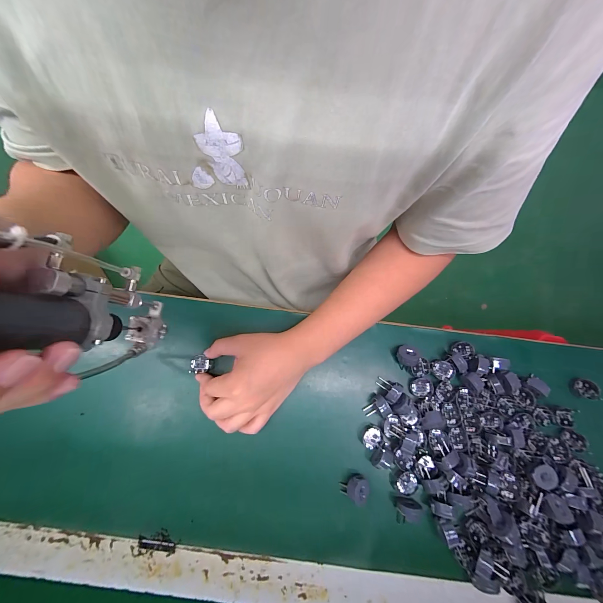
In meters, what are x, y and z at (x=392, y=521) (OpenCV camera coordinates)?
(0.111, 0.270, 0.321)

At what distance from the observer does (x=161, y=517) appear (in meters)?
0.32

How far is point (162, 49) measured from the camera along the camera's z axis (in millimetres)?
155

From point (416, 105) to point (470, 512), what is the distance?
0.43 m

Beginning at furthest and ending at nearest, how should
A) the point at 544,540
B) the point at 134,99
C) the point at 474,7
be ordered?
1. the point at 544,540
2. the point at 134,99
3. the point at 474,7

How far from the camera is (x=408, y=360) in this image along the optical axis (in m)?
0.35

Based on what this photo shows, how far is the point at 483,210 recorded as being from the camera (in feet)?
0.83

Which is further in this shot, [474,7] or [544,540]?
[544,540]

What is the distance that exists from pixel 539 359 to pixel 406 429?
234 millimetres

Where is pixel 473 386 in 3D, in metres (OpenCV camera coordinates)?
(0.228, 0.112, 0.347)

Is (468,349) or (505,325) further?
(505,325)

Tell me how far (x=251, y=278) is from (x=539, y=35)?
1.057ft

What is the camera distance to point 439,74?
6.06 inches

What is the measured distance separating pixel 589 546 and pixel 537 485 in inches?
2.98

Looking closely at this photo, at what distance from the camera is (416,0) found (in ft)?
0.43

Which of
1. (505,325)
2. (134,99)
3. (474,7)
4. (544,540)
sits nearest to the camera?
(474,7)

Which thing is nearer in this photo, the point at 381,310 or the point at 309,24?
the point at 309,24

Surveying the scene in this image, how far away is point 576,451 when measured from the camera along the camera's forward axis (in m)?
0.33

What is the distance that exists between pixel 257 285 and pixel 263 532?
0.31 metres

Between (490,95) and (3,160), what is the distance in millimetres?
2174

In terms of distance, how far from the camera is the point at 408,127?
0.18 m

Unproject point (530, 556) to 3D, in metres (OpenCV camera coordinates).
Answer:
(0.258, 0.288, 0.296)

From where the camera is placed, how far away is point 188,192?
0.24 metres
